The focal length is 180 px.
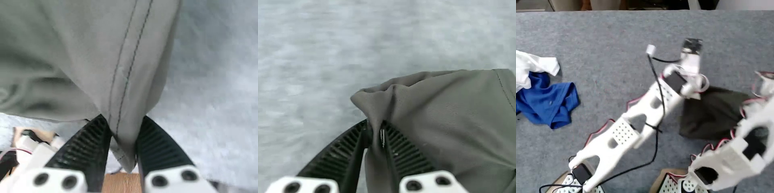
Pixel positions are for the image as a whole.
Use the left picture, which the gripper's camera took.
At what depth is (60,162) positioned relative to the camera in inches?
3.34

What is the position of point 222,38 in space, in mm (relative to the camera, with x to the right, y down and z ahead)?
(73, -43, 141)

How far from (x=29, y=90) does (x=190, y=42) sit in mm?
162

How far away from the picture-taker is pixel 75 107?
0.196m

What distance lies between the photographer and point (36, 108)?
0.202 m

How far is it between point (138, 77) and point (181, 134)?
14.0 cm

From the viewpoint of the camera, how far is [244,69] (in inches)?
5.97

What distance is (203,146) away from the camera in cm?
21.6

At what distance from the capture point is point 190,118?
194 millimetres

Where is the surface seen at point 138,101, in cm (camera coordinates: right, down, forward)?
(0.7, 0.4, 10.4)

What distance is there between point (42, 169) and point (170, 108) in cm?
14.0

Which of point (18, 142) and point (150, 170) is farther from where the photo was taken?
point (18, 142)

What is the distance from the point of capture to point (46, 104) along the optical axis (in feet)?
0.652

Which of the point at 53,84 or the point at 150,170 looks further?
the point at 53,84

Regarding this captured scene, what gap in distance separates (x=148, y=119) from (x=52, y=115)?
0.433 feet

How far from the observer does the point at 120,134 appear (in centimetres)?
11.4

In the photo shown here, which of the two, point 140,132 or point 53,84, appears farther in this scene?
point 53,84

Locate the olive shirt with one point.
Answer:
[80,48]
